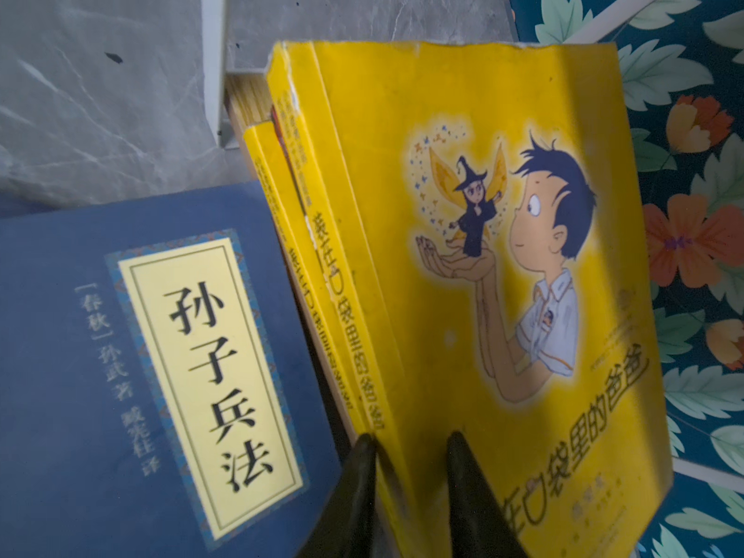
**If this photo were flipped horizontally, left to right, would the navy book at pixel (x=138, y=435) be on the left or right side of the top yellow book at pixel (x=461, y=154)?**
Right

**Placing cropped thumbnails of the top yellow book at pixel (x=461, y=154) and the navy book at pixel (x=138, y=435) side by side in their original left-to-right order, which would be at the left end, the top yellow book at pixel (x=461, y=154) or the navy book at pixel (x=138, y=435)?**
The navy book

